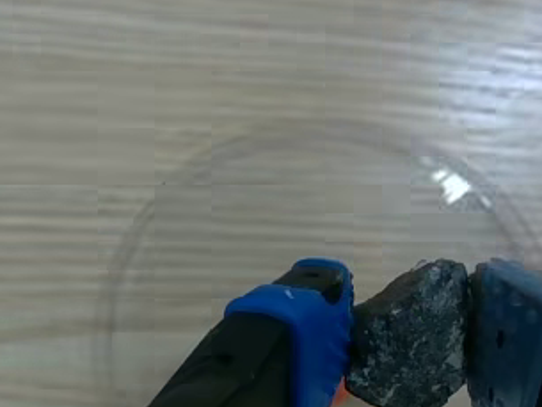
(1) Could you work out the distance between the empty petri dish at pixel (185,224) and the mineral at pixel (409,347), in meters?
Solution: 0.055 meters
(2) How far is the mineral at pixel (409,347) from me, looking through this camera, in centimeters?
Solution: 13.4 centimeters
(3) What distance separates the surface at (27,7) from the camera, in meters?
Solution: 0.161 meters
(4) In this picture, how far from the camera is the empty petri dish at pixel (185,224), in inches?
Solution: 6.1 inches
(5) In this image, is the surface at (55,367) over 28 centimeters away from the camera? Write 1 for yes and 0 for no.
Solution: 0
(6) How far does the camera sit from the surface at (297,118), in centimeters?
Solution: 15.7 centimeters
